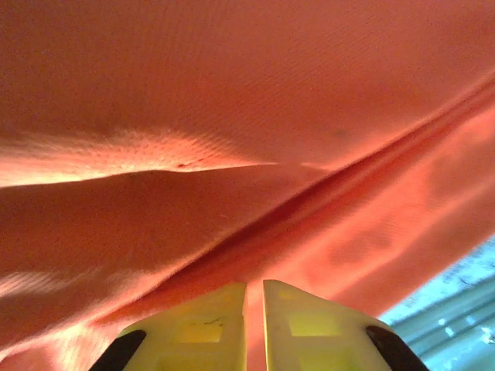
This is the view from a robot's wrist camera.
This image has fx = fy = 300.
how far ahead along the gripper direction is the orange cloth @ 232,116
0.4 inches.
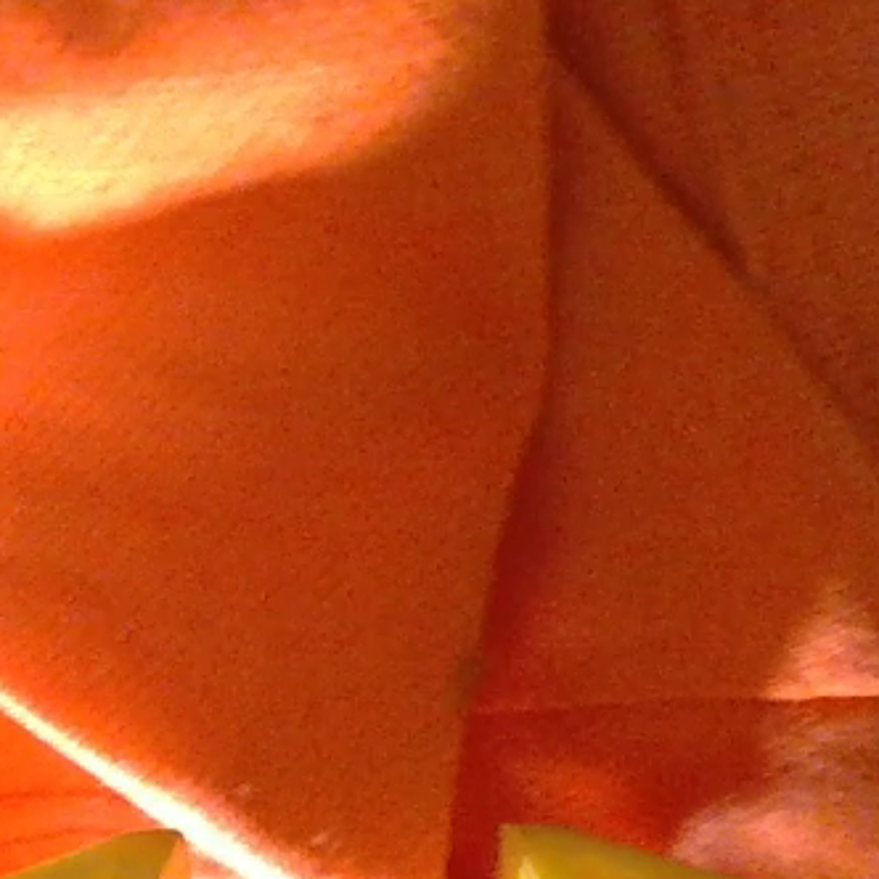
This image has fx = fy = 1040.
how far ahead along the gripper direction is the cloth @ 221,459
0.7 inches.
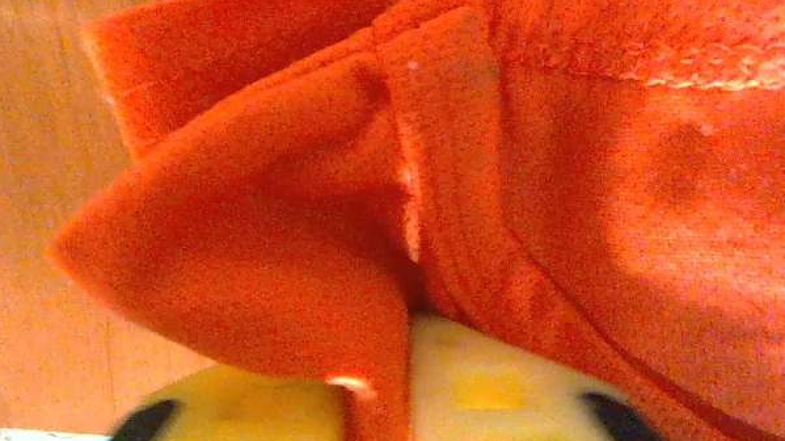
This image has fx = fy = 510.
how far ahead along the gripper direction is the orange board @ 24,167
1.2 inches.
